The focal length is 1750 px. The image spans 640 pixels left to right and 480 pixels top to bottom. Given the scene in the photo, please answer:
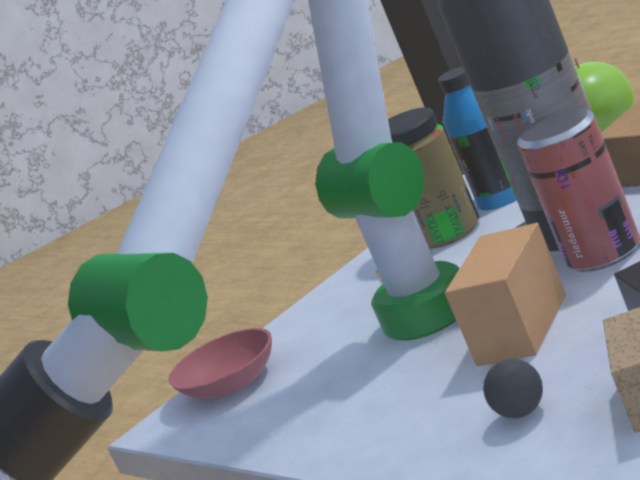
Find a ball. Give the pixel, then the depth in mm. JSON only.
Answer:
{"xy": [513, 388], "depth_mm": 1234}

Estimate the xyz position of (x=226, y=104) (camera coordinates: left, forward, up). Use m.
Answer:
(0.064, 1.201, 0.093)

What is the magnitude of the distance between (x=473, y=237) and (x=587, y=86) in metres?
0.191

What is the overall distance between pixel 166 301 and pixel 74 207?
3.891 m

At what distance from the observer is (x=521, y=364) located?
124.5 cm

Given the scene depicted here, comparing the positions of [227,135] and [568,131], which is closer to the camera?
[227,135]

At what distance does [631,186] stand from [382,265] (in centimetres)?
26.5

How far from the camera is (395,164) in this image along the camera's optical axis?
1.421 meters

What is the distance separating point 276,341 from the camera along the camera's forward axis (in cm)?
158.2

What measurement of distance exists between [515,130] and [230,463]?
1.200ft

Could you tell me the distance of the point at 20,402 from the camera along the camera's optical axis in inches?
43.51

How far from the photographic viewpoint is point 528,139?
1.414m

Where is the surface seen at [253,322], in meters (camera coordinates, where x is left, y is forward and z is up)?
(0.141, 3.702, -0.175)

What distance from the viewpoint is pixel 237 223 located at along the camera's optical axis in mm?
4371

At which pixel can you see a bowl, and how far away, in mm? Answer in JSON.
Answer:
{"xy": [223, 364], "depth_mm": 1563}

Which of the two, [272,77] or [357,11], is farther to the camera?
[272,77]

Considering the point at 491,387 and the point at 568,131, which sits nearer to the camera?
the point at 491,387

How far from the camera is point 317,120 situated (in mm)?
4936

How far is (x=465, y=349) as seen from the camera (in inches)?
55.18
